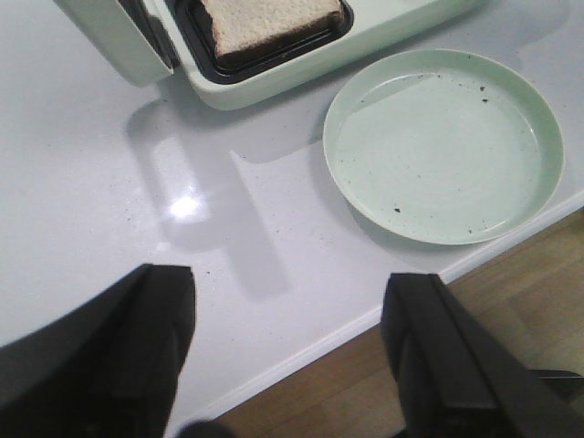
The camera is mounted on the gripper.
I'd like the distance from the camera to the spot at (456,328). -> 89 mm
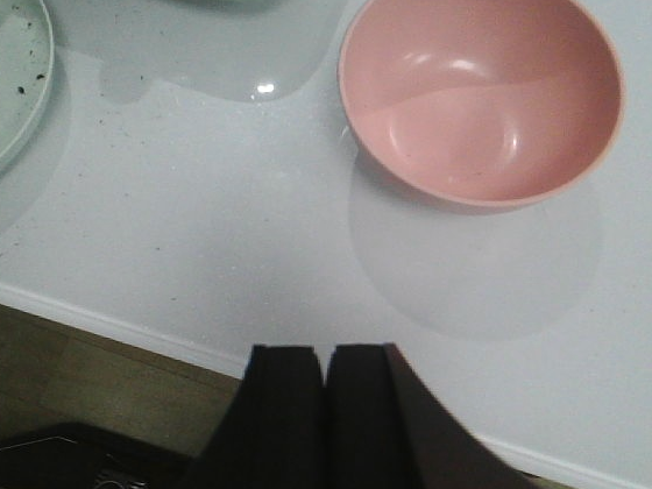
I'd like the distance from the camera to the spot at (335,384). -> 98 mm
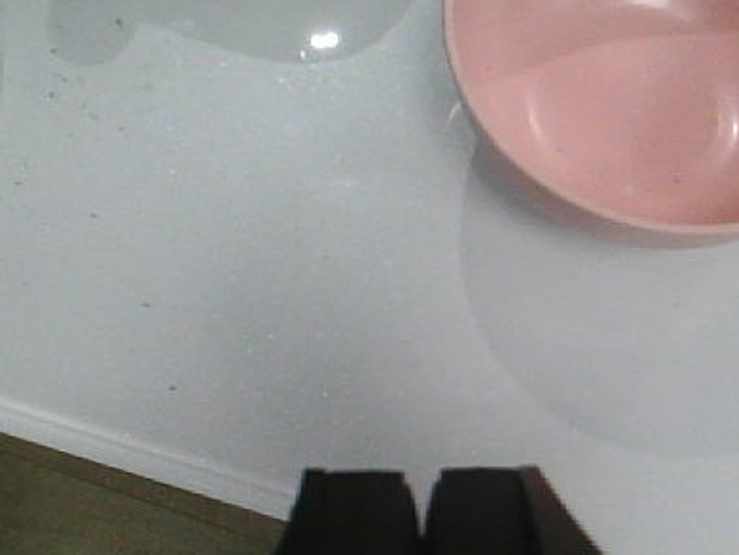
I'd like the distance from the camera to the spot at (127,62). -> 336 mm
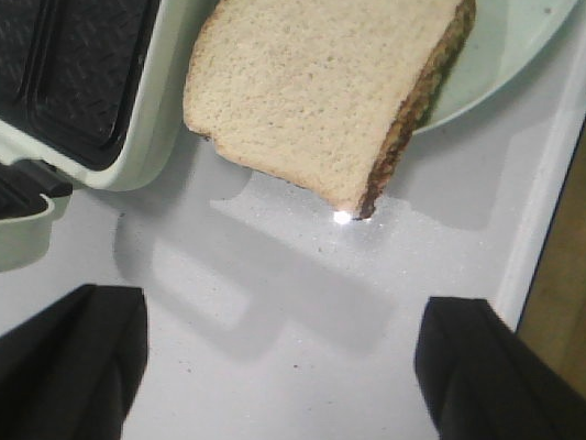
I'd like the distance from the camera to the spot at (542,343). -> 215 mm
